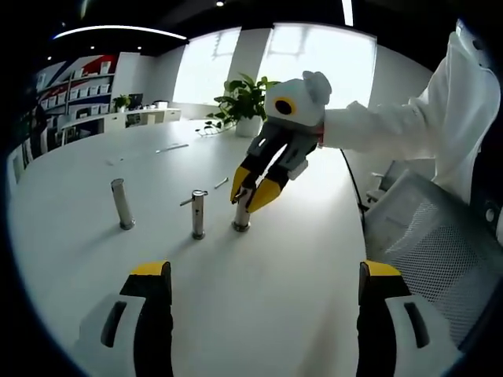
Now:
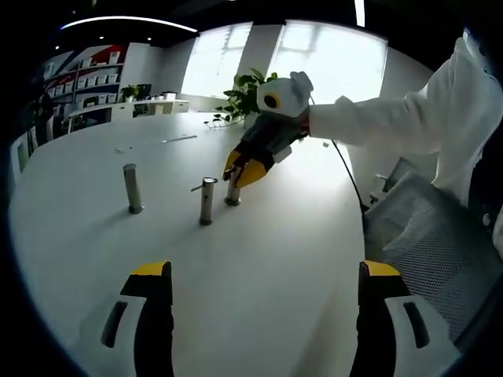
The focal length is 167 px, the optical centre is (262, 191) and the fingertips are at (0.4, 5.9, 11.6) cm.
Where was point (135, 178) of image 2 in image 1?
[124, 193]
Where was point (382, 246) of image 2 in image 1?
[382, 246]
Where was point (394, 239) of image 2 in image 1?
[396, 241]
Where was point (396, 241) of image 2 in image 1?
[398, 243]
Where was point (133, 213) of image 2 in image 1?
[124, 229]
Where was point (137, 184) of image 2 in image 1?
[126, 199]
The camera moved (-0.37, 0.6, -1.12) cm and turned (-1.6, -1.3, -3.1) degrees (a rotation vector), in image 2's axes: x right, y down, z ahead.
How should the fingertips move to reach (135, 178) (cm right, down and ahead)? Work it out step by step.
Match in image 1: (124, 193)
Lens distortion: too large to triangulate
Depth ≈ 16.4 cm
Right of the camera ≈ -15.8 cm
Down from the camera ≈ -1.7 cm
From the fingertips = (right, down, depth) − fingertips = (-15.8, -1.7, 16.4) − (0.4, 5.9, 11.6) = (-16.2, -7.6, 4.8) cm
Is that point where the fingertips would close? no
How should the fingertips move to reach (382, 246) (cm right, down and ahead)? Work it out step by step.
Match in image 1: (382, 246)
Lens distortion: too large to triangulate
Depth ≈ 24.3 cm
Right of the camera ≈ 22.6 cm
Down from the camera ≈ 10.2 cm
From the fingertips = (right, down, depth) − fingertips = (22.6, 10.2, 24.3) − (0.4, 5.9, 11.6) = (22.2, 4.3, 12.7) cm
Is that point where the fingertips would close? no
